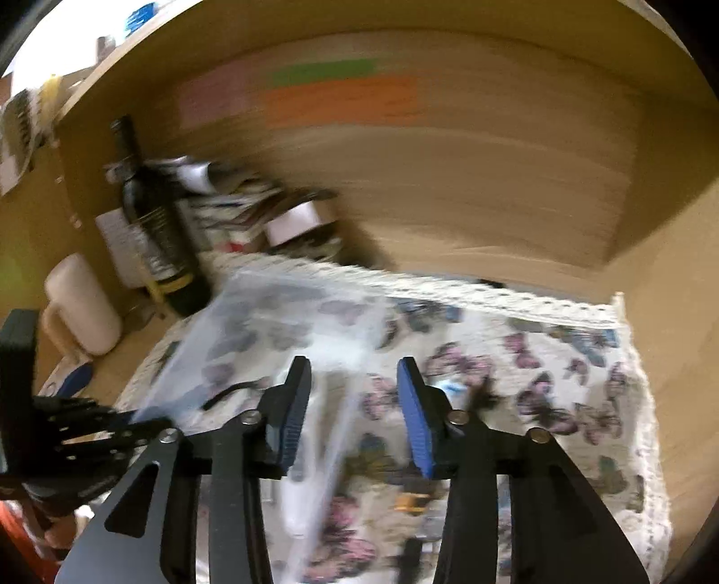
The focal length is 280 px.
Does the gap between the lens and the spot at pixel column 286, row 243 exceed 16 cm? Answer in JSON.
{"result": true}

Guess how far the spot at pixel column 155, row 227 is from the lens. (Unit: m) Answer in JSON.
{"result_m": 0.266}

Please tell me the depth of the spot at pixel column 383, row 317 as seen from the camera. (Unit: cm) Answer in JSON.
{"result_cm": 32.0}

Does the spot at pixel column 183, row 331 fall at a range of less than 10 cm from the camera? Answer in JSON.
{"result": false}

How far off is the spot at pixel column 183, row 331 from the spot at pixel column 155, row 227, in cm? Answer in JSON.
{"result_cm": 14.2}

